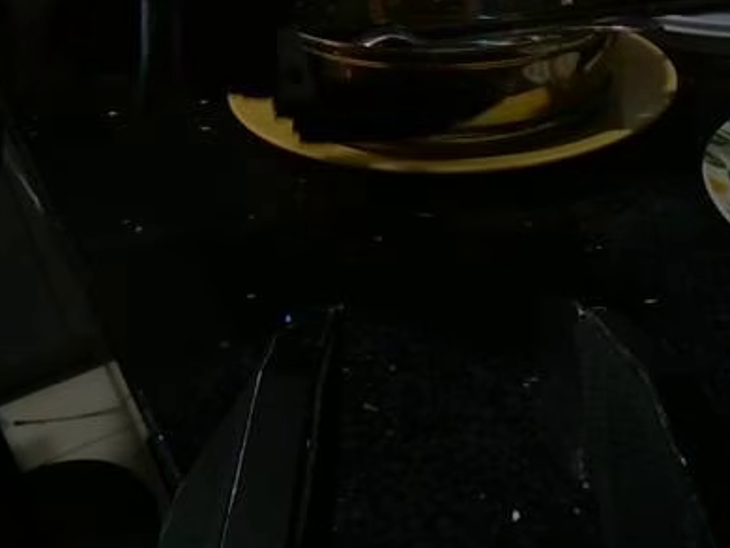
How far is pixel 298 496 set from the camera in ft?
0.247

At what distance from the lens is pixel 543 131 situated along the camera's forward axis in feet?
1.023

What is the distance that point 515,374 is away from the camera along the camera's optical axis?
218 mm

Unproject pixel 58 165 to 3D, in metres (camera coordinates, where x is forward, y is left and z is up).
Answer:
(0.354, 0.143, 0.052)

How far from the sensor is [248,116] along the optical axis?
33.8 centimetres

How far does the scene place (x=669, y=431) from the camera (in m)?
0.078

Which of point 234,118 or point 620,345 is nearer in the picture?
point 620,345

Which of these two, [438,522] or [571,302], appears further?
[571,302]

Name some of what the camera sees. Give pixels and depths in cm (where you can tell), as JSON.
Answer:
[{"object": "yellow plate", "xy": [631, 94], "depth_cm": 34.0}, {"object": "glass bowl", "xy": [453, 38]}]

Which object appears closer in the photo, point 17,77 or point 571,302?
point 17,77

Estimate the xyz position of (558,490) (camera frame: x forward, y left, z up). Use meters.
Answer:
(0.185, -0.047, -0.052)

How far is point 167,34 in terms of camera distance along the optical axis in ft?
0.622

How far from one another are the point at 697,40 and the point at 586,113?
0.141m

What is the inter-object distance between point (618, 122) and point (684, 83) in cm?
8.6

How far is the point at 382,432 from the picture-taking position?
0.204 meters

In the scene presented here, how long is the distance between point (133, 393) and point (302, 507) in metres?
0.168

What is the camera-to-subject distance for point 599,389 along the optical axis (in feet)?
0.312

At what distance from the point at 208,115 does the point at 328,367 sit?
1.027 feet
